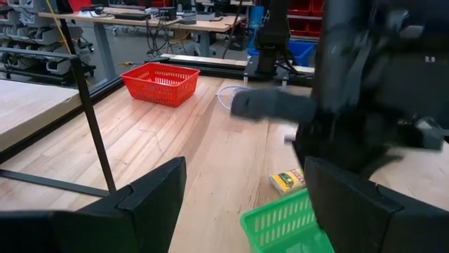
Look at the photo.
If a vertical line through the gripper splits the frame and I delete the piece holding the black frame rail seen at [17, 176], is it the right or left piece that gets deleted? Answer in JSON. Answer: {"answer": "left"}
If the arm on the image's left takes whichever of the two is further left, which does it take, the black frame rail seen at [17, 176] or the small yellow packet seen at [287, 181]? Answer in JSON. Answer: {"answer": "the black frame rail"}
